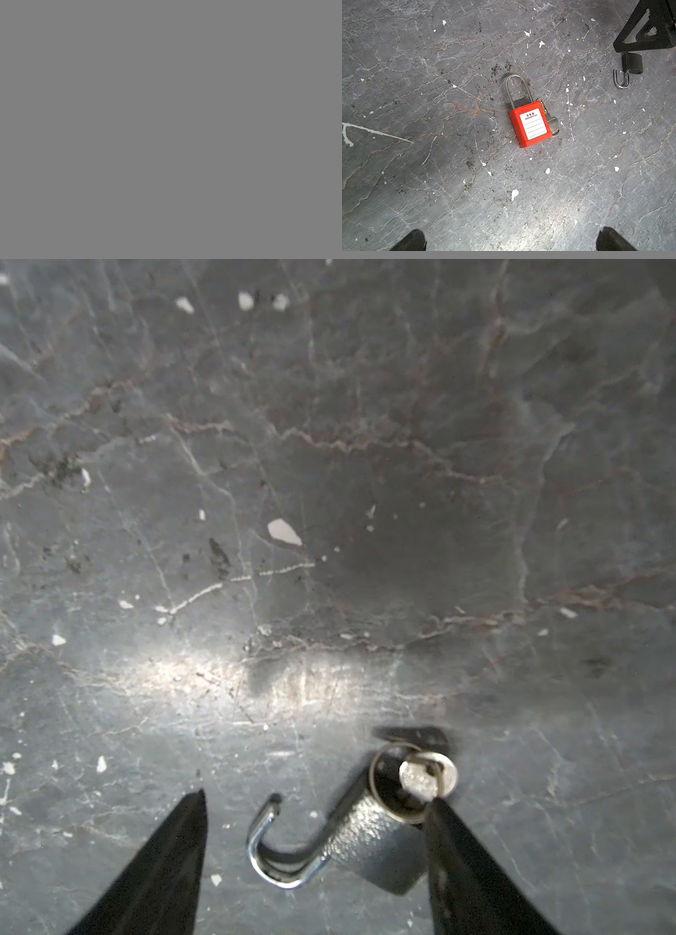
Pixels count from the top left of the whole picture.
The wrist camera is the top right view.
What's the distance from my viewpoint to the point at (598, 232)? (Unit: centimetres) roughly 25.0 centimetres
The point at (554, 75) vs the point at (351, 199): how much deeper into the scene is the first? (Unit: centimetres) roughly 9.2 centimetres
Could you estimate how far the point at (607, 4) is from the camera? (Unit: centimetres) roughly 33.4 centimetres
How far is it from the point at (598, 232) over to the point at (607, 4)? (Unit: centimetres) roughly 34.2 centimetres
